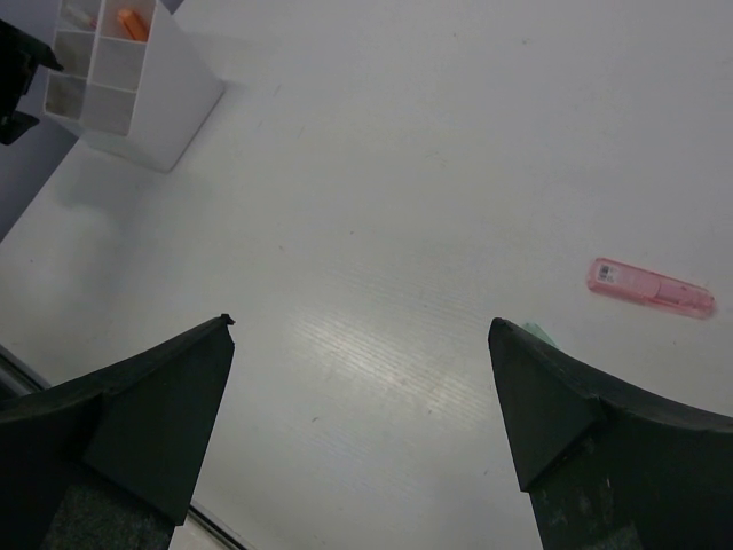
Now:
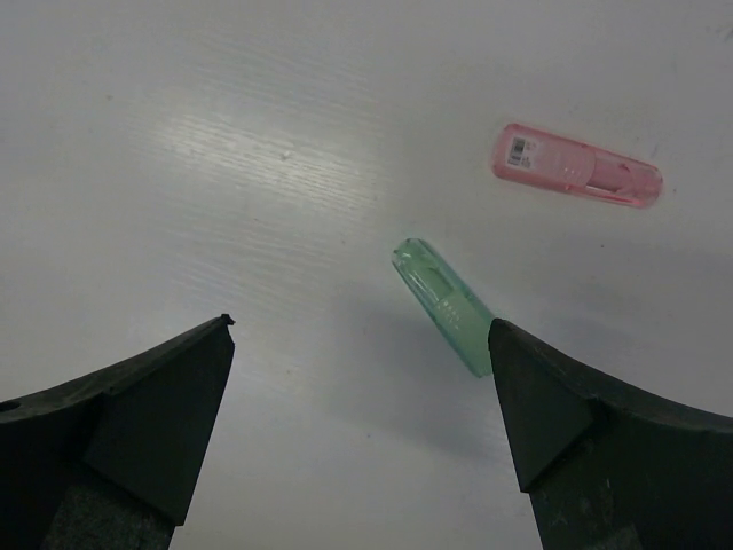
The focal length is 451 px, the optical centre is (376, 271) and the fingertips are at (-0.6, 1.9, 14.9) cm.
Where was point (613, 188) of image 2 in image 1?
[675, 300]
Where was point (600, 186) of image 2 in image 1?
[666, 299]
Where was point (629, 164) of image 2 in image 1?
[687, 287]
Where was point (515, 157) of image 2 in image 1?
[603, 276]
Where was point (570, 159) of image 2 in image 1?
[641, 280]
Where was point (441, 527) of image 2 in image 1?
out of view
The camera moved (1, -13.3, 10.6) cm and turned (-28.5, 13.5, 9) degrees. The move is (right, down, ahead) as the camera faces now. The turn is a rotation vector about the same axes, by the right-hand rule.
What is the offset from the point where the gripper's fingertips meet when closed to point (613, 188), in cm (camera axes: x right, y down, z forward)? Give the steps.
Match in image 1: (675, 300)
Lens distortion: small
Corrected for the turn = (675, 300) rotated by (28.5, -13.5, -9) degrees = (547, 32)
Shift in y = 32 - 188 = -156 px
Pixels from centre = 32 - 271 = -239 px
Depth = (focal length * move down - pixels from centre * move ahead) / shift = (451 * (-13.3) - (-239) * 10.6) / (-156) = (-5998.3 - (-2533.4)) / (-156) = -3464.9 / (-156) = 22.2 cm
Right of the camera ≈ 11.8 cm
Down from the camera ≈ -4.2 cm
From the fingertips = (right, down, depth) - fingertips = (11.8, -4.2, 22.2) - (-0.6, 1.9, 14.9) = (12.4, -6.1, 7.3) cm
Between the fingers? no
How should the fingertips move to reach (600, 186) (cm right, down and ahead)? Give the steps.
Match in image 1: (666, 299)
Lens distortion: small
Corrected for the turn = (666, 299) rotated by (28.5, -13.5, -9) degrees = (539, 32)
Shift in y = 32 - 186 = -154 px
Pixels from centre = 32 - 271 = -239 px
Depth = (focal length * move down - pixels from centre * move ahead) / shift = (451 * (-13.3) - (-239) * 10.6) / (-154) = (-5998.3 - (-2533.4)) / (-154) = -3464.9 / (-154) = 22.5 cm
Right of the camera = (x - centre x) * depth / focal length = (600 - 376) * 22.5 / 451 = 11.2 cm
Down from the camera = (y - centre y) * depth / focal length = (186 - 271) * 22.5 / 451 = -4.2 cm
From the fingertips = (right, down, depth) - fingertips = (11.2, -4.2, 22.5) - (-0.6, 1.9, 14.9) = (11.8, -6.1, 7.6) cm
Between the fingers? no
